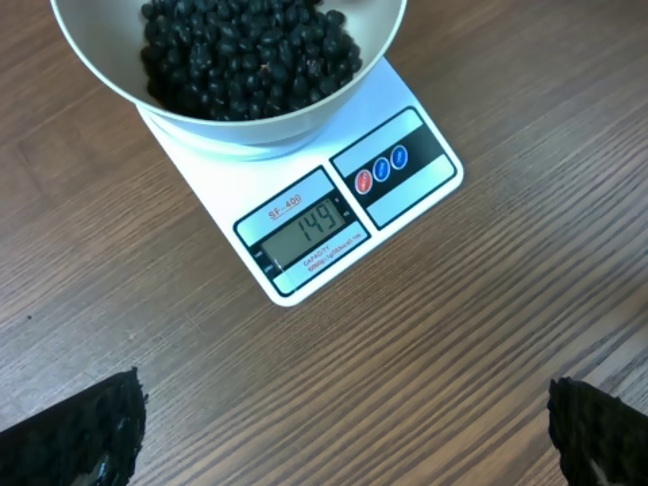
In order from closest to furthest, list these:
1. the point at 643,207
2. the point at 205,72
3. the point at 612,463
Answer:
the point at 612,463 < the point at 205,72 < the point at 643,207

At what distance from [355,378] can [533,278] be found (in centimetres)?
13.8

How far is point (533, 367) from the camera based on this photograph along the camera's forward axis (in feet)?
0.918

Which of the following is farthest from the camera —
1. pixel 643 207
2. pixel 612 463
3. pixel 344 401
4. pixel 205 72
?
pixel 643 207

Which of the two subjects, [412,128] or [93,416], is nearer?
[93,416]

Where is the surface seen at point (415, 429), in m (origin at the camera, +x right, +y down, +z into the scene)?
(0.058, 0.119, 0.273)

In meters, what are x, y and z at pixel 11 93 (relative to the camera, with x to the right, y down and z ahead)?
(-0.206, -0.099, 0.305)

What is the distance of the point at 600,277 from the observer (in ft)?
0.950

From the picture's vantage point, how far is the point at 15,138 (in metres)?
0.300

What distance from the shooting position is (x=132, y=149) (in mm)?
300

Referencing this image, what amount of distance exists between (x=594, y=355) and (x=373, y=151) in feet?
0.665

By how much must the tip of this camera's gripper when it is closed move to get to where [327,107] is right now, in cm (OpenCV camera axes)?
(-0.5, -9.8, 11.4)

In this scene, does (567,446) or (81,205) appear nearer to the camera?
(567,446)

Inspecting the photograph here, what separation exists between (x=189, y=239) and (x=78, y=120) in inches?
4.34

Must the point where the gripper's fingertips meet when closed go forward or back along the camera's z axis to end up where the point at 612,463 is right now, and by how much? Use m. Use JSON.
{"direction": "back", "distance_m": 0.021}

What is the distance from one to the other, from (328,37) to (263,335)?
0.185 meters

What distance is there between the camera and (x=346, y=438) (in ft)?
0.893

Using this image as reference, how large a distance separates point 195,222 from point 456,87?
20.6 centimetres

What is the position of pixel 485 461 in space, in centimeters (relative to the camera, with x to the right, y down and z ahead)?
(10.3, 13.9, 27.1)

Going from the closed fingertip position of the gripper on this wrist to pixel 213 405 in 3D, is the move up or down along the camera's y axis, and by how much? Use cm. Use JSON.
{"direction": "down", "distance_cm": 6.6}

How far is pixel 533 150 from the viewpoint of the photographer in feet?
0.996

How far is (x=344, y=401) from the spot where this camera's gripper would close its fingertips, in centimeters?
19.3

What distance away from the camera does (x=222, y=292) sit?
28.6cm

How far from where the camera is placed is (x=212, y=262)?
28.9cm

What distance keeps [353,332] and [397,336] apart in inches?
1.15

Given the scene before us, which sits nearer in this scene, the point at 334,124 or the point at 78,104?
the point at 334,124

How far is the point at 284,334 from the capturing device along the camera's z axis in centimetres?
28.2
